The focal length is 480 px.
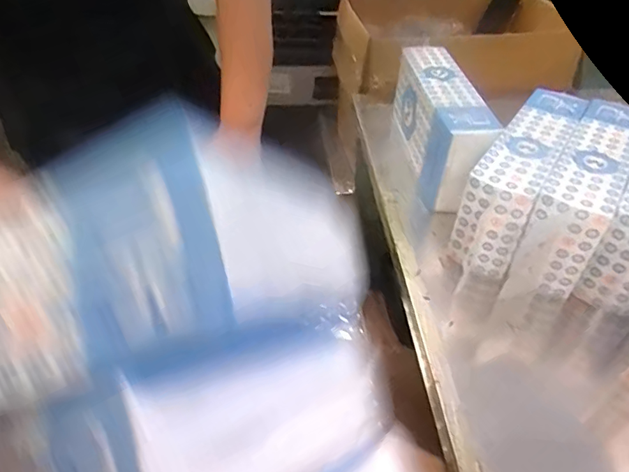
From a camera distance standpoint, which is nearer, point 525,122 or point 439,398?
point 439,398

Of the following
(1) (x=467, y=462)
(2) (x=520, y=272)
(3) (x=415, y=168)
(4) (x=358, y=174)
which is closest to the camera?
(1) (x=467, y=462)

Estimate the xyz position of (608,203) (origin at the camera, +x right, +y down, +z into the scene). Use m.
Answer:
(0.365, -0.041, 0.597)

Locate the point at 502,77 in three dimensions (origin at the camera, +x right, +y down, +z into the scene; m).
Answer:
(0.451, -0.380, 1.153)

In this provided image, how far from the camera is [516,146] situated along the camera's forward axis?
2.261 ft

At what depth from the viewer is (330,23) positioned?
160.4 cm

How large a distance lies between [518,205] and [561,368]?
28.2 centimetres

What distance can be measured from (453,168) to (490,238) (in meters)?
0.144

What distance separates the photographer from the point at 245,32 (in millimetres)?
703

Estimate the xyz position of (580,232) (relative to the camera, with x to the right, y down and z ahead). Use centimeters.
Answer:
(33.6, -0.4, 60.8)

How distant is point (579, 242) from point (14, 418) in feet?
2.054

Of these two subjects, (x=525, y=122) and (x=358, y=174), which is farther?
(x=358, y=174)

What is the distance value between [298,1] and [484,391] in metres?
1.243

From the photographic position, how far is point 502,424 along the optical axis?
76.2cm

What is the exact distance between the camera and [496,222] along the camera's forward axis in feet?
2.129

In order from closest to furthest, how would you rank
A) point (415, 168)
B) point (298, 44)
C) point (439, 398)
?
point (439, 398) → point (415, 168) → point (298, 44)

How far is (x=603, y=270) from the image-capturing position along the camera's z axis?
0.634 metres

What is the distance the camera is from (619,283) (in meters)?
0.625

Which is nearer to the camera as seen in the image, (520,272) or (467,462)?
(467,462)

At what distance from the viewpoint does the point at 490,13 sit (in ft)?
4.487

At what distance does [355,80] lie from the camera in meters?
1.203

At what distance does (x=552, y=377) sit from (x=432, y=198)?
334mm

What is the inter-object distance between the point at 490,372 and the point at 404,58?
577 mm
